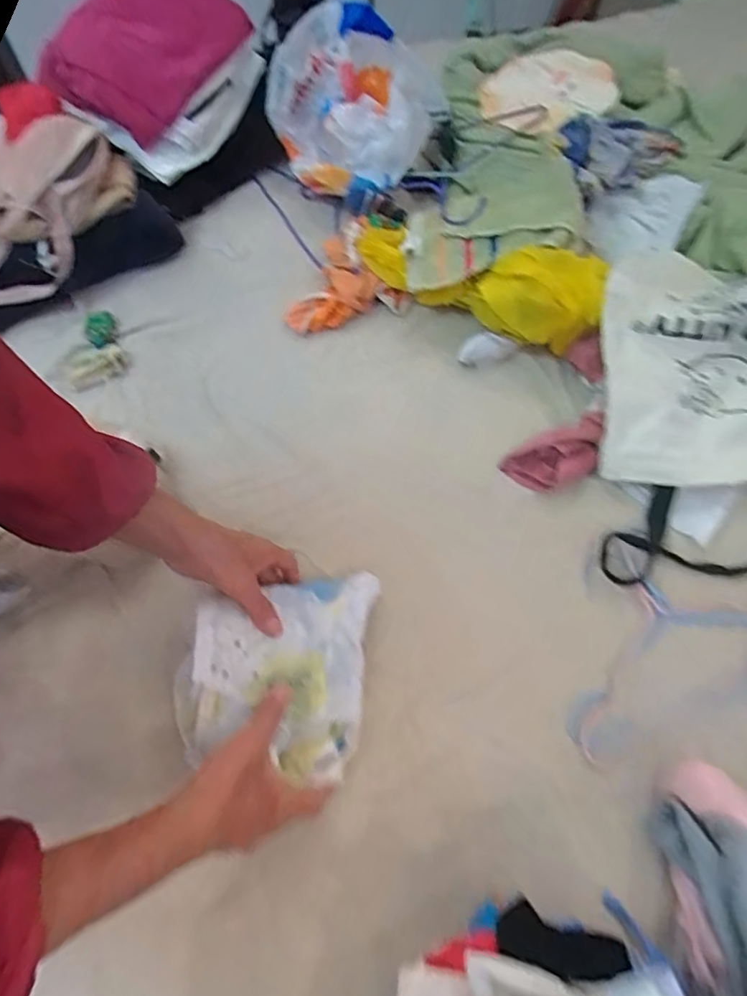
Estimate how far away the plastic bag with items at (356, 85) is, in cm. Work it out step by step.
Opposite edges: (341, 1), (341, 195)
Actual size: about 28.0 cm
Size in pixels = 195 - 1 = 194 px
Focal length: about 550 px
Depth = focal length * actual size / size in pixels = 550 * 28.0 / 194 = 79.4 cm
